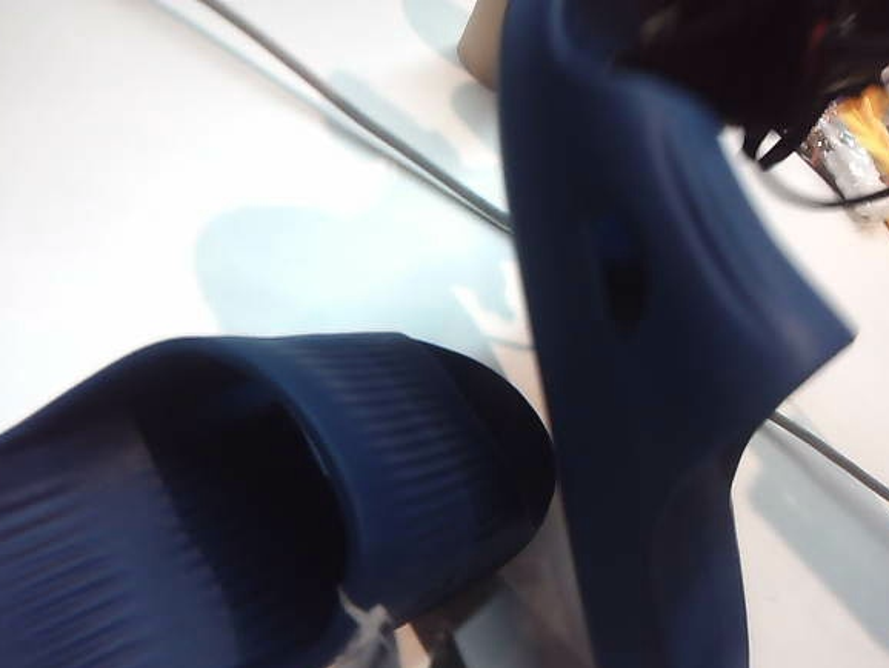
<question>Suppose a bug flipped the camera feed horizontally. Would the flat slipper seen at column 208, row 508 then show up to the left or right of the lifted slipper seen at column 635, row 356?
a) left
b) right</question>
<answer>b</answer>
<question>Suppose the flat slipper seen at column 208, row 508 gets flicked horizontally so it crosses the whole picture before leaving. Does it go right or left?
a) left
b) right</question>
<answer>b</answer>
